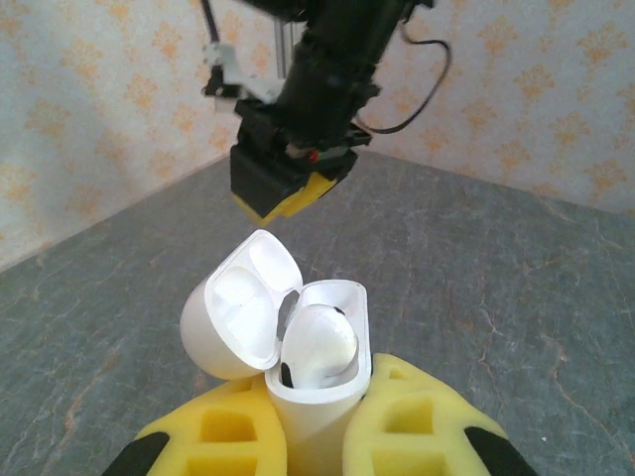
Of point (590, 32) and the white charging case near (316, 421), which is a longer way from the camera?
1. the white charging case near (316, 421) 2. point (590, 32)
2
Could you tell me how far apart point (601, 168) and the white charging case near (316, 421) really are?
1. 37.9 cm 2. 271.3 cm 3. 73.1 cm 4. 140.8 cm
3
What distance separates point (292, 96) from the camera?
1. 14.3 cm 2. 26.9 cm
2
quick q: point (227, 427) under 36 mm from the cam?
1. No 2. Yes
1
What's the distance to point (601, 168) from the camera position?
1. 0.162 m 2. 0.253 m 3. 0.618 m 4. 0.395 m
3
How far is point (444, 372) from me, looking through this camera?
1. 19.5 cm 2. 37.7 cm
2
